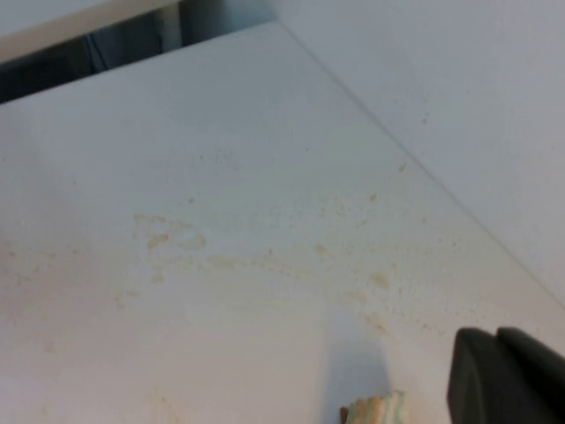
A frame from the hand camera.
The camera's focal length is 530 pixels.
Question: distance from the surface at 55,226 to the rag at 378,410? In centimetres, please. No need to be exact.
Answer: 31 centimeters

Question: How far off is the surface at 282,331 from the surface at 321,26? In centimetres, please. No need to be exact.
Answer: 37 centimeters

Question: Measure how far the surface at 176,324 and the surface at 230,67 are from each other. In centimetres, please. No need to be exact.
Answer: 33 centimeters

